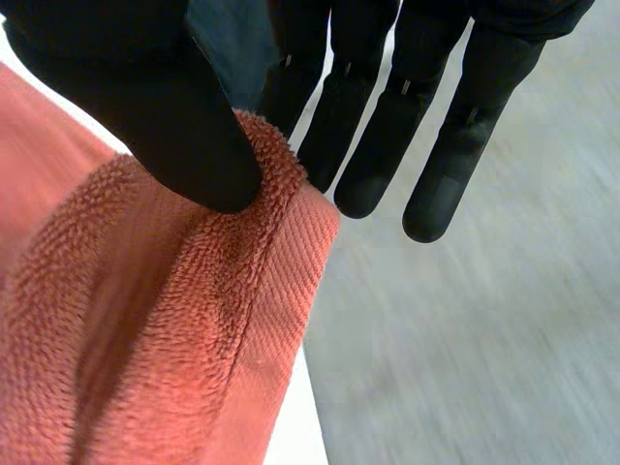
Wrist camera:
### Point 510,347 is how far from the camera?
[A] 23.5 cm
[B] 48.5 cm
[B] 48.5 cm

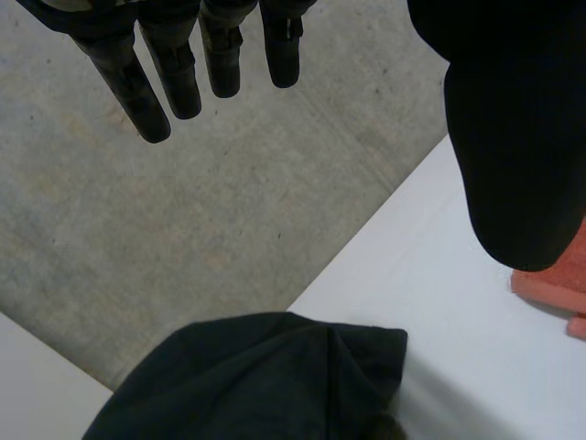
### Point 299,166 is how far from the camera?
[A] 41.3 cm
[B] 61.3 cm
[B] 61.3 cm

